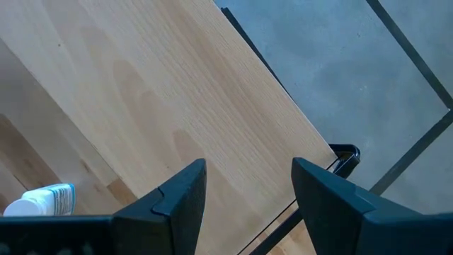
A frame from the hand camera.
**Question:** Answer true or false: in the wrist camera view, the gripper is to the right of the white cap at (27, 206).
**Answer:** True

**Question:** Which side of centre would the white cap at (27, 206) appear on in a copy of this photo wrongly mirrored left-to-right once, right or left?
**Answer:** Right

